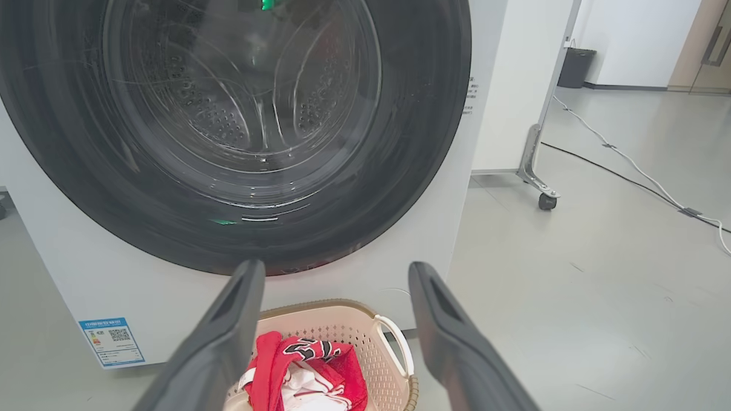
Input: How far back from the lens is point <255, 152> (cm)?
Output: 46.7
Input: For this image, determine the depth of point <23, 165>. (in cm)
Output: 39.5
Input: Measure how much further back point <691, 365> is relative to point <105, 126>. (in cm)
Output: 39.9
Input: Which one is more distant from the lens: point <93, 126> or point <287, 171>?
Output: point <287, 171>
